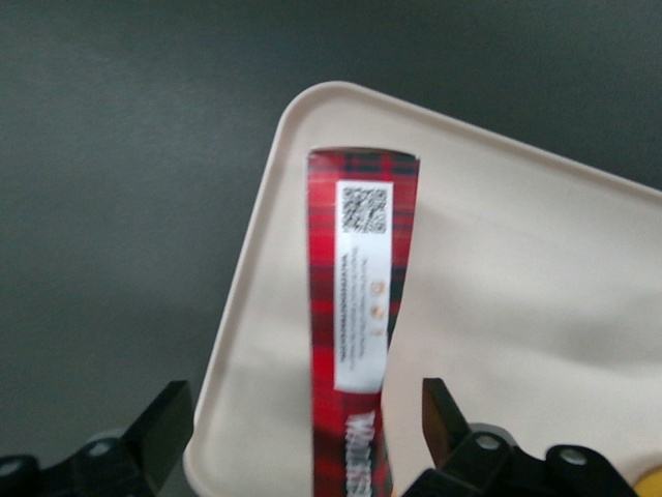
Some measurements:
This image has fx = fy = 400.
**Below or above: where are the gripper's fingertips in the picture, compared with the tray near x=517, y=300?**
Below

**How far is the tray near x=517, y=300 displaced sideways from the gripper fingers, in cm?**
Right 13.1 cm

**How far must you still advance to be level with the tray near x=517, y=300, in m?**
0.095 m

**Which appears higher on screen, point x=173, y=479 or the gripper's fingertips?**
The gripper's fingertips

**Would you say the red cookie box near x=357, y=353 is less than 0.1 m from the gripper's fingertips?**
Yes

